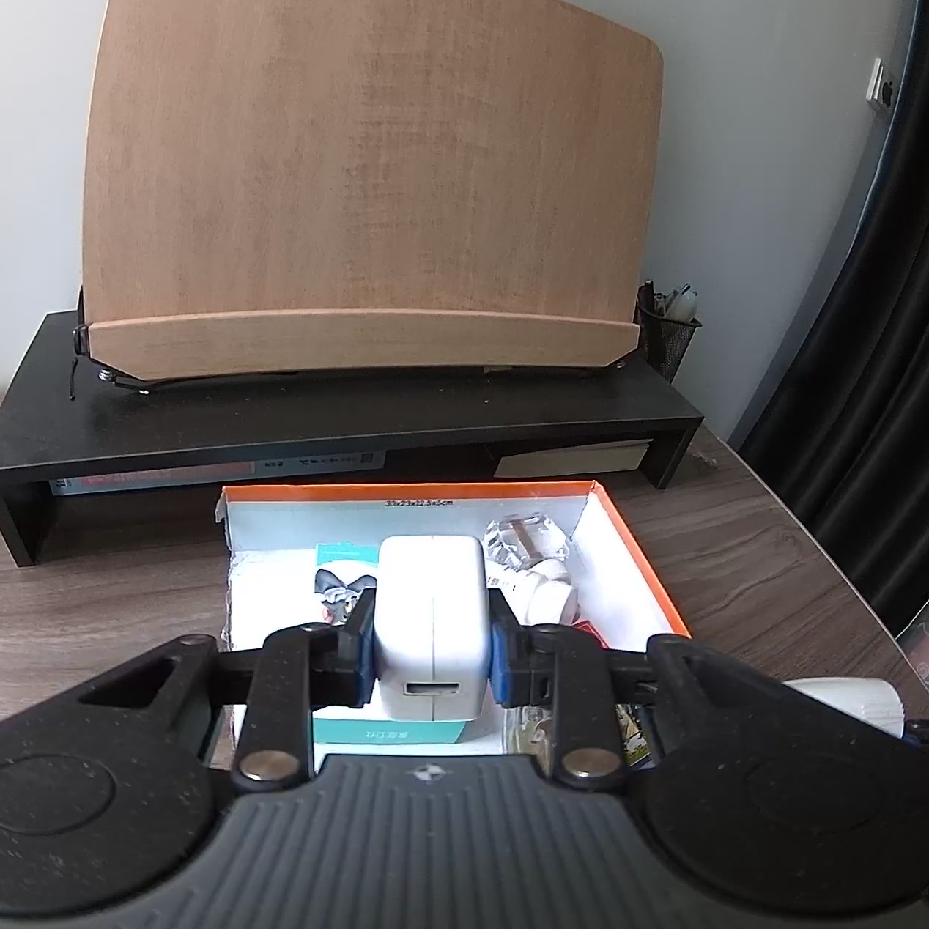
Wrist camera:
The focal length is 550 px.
1. How wide do my fingers need to spread to hold the white charger at (433, 642) (millimeters)?
about 27mm
2. Between the wooden board at (298, 143) and the white charger at (433, 642), what's the distance (millimeters)?
about 282mm
3. what length is the white charger at (433, 642)
[millimeters]
about 49mm
4. Which lies at a shorter distance from the camera: the white charger at (433, 642) or the wooden board at (298, 143)?
the white charger
